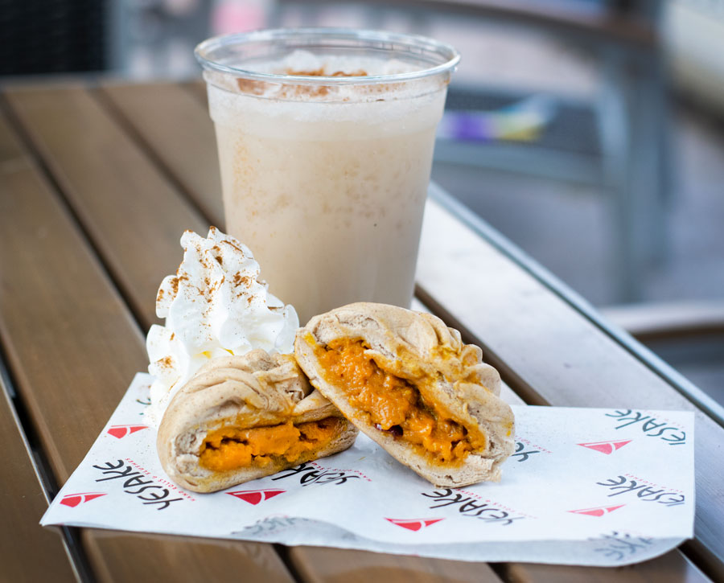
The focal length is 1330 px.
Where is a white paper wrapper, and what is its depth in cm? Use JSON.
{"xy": [403, 513], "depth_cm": 42.8}
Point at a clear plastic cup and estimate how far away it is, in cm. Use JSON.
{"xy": [328, 156], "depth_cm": 50.1}
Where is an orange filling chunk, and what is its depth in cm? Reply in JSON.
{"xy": [396, 403], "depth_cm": 44.5}
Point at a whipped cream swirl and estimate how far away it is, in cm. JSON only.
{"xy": [211, 315], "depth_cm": 48.6}
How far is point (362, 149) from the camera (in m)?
0.502
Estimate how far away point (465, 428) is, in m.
0.444
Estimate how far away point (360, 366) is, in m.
0.449
